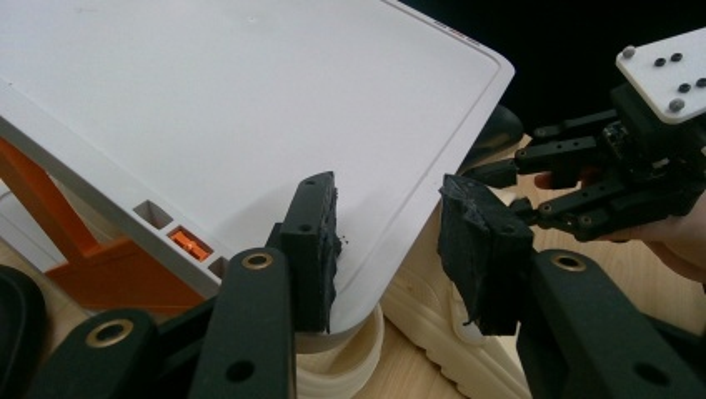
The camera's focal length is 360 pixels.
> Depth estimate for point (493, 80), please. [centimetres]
22.0
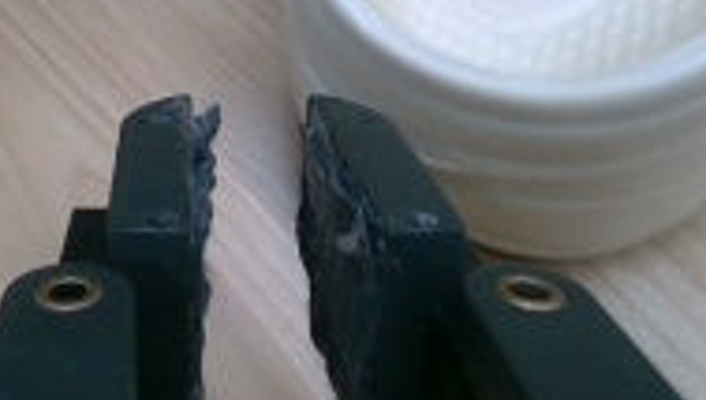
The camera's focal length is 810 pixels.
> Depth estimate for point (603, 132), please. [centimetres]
11.4
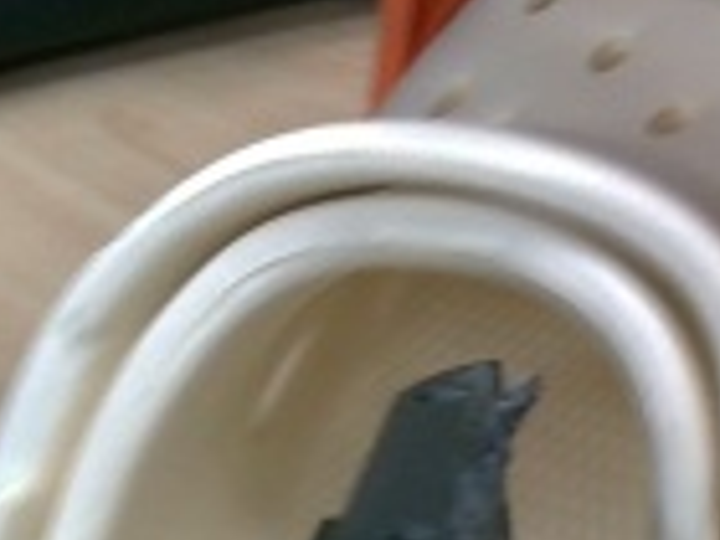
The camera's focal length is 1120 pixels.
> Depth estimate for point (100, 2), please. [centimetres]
30.5
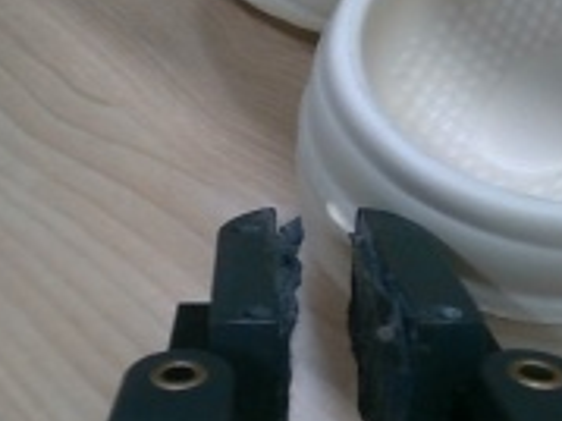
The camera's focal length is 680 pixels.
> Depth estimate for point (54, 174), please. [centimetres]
18.2
